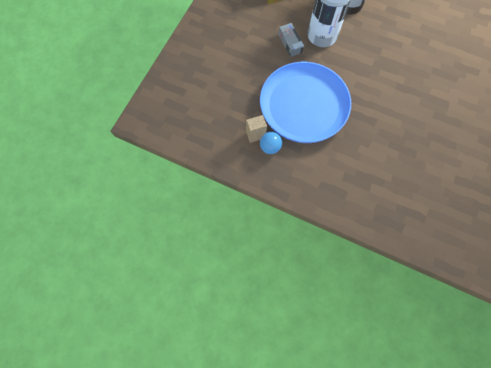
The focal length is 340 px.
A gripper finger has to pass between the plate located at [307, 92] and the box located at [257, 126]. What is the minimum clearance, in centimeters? 1.0 cm
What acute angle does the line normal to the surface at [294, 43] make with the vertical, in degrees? 1 degree
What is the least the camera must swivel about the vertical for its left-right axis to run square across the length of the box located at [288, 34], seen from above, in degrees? 21 degrees
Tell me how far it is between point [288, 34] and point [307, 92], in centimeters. 13.8 cm
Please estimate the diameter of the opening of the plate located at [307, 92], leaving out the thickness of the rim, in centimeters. 17.9 cm
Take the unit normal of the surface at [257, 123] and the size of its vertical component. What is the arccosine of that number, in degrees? 0 degrees
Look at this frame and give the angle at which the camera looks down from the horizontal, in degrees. 73 degrees
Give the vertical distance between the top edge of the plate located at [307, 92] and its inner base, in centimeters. 1.9 cm
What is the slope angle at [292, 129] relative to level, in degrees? 1 degree
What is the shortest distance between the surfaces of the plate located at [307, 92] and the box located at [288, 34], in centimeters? 3.2 cm
